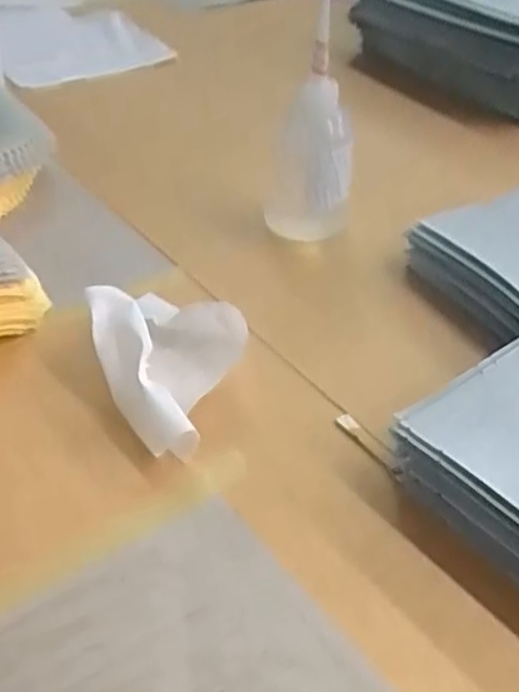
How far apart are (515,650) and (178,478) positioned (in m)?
0.184

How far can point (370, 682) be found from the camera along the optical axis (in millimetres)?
305

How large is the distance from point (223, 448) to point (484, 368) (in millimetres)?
154

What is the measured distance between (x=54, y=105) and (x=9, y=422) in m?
0.502

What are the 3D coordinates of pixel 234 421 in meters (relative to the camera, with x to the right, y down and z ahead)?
(-0.014, 0.043, 0.411)

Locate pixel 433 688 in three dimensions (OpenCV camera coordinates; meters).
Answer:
(0.075, 0.147, 0.303)

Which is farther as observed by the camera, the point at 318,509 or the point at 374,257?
the point at 374,257

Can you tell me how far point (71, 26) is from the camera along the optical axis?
92.2 cm

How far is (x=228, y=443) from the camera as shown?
397 millimetres

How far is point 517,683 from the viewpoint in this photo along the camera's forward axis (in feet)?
1.002

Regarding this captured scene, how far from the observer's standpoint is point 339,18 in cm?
86.1

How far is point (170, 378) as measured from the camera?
1.376 ft

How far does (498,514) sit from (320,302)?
0.828 ft

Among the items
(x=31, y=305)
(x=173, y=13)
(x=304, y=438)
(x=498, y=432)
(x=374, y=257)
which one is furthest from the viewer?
(x=173, y=13)

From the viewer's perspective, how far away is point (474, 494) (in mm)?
338

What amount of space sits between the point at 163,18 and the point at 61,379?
76.9 cm

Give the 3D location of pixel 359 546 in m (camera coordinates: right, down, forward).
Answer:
(0.050, 0.101, 0.356)

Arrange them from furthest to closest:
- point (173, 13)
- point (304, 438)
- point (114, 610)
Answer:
1. point (173, 13)
2. point (304, 438)
3. point (114, 610)

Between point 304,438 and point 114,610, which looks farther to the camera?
point 304,438

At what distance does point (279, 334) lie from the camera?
55.2cm

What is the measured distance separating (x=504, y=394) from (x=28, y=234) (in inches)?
15.92

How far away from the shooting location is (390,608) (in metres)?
0.330

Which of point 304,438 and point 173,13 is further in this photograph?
point 173,13
